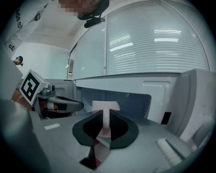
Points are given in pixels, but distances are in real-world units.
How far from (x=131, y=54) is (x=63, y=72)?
2771 millimetres

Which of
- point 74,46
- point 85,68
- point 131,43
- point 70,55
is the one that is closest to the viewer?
point 131,43

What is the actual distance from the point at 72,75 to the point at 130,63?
5.520 feet

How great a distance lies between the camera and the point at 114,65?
51.2cm

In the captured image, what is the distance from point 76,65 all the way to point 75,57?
36.0cm

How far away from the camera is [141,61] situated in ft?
1.176

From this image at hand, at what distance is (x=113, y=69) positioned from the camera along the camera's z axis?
516 millimetres

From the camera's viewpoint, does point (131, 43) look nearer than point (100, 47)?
Yes

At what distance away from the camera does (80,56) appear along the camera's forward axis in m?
1.082

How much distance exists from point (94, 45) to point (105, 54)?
389 millimetres

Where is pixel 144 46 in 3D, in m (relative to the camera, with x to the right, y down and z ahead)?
(0.322, -0.350, 0.332)

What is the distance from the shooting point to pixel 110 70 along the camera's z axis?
54.2cm

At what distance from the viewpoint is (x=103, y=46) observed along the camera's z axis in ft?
1.974

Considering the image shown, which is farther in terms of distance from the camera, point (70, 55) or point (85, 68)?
point (70, 55)

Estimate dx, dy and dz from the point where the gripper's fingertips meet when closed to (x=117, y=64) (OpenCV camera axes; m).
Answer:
(0.108, -0.268, 0.382)

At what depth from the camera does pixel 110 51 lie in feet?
1.781

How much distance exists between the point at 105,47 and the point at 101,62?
19.6 centimetres

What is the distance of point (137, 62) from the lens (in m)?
0.382

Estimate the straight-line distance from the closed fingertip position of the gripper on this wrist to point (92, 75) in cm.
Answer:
68.8

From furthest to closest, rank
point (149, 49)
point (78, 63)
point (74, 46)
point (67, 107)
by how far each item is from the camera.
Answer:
point (74, 46), point (78, 63), point (149, 49), point (67, 107)

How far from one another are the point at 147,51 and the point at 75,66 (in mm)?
1643

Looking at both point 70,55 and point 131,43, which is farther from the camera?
point 70,55

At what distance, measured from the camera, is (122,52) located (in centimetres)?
45.4

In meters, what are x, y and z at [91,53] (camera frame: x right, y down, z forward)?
(-0.272, -0.549, 0.760)

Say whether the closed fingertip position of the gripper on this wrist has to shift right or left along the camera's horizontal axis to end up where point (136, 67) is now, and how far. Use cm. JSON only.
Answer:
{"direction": "right", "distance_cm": 24.8}

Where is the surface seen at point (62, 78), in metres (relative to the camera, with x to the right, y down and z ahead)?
(-2.117, -0.343, 1.903)
